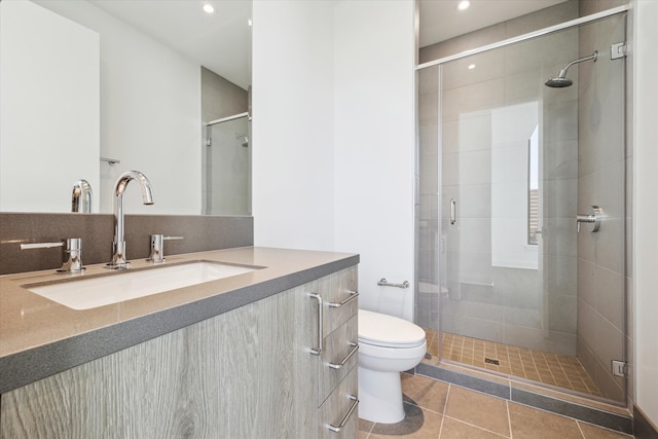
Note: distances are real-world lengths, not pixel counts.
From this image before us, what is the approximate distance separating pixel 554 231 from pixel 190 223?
7.39ft

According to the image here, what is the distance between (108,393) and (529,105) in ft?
8.68

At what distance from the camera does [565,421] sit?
150cm

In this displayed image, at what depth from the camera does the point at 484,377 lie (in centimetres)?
178

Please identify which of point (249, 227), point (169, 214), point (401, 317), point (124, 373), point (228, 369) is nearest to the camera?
point (124, 373)

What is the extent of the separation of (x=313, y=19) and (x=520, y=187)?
1.86 m

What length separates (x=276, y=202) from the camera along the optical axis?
5.46 ft

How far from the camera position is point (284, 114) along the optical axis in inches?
68.2

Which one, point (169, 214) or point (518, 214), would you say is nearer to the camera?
point (169, 214)

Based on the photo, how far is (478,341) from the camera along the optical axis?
2.15m

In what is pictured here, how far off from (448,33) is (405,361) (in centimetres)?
272

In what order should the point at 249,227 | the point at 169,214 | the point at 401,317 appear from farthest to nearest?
the point at 401,317 → the point at 249,227 → the point at 169,214

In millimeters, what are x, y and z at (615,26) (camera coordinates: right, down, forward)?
(1490, -1006, 1551)

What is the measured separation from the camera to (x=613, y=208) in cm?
156

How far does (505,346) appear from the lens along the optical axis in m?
2.09

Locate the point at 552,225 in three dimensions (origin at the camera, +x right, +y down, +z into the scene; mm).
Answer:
(1525, 42, 2033)

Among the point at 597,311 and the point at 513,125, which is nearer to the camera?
the point at 597,311

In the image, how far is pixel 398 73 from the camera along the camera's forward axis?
2008 mm

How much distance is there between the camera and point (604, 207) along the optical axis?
5.41 ft

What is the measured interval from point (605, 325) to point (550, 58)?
168cm

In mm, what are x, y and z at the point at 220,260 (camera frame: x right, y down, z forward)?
(-372, 141, 1023)

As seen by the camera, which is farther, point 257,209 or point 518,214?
point 518,214

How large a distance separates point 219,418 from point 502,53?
2.55 metres
